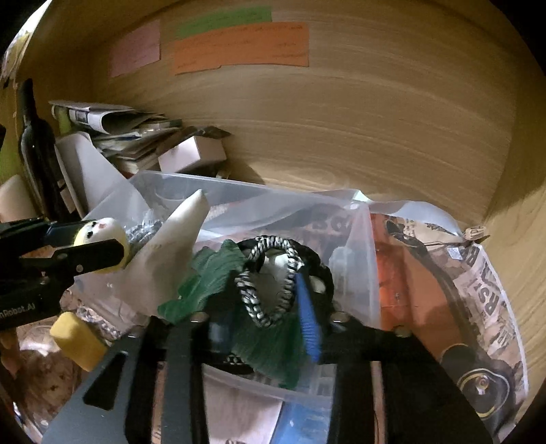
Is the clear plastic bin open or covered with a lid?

The clear bin is open at the top.

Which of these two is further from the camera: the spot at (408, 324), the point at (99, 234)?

spot at (408, 324)

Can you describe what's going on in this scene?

A clear plastic bin holding crumpled fabrics and other soft items sits in front of a wooden panel. Black gripper parts reach in from the left and bottom of the view. A stack of folded papers and a small pale box are behind the bin, and patterned material lies to its right.

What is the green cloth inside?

The clear plastic bin

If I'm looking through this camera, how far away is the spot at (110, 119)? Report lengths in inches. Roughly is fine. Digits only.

8

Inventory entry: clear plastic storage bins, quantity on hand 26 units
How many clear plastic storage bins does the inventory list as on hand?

26 units

